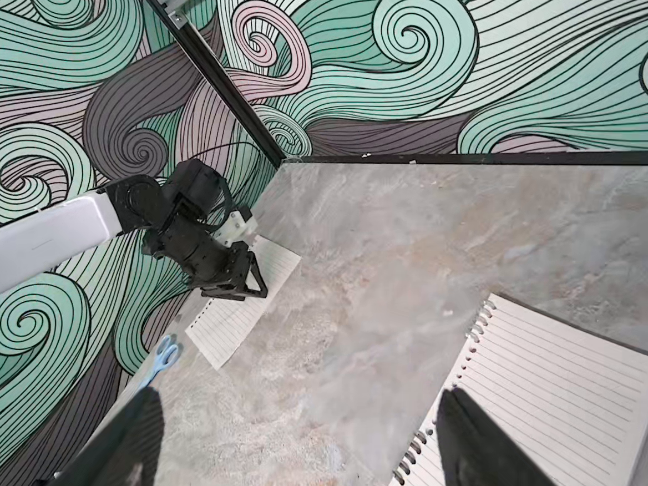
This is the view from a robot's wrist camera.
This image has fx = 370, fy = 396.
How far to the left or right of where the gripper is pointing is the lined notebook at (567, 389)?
23.9 centimetres to the right
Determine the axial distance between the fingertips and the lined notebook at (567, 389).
About 16.3 centimetres
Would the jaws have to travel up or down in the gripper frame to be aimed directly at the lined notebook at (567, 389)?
Down
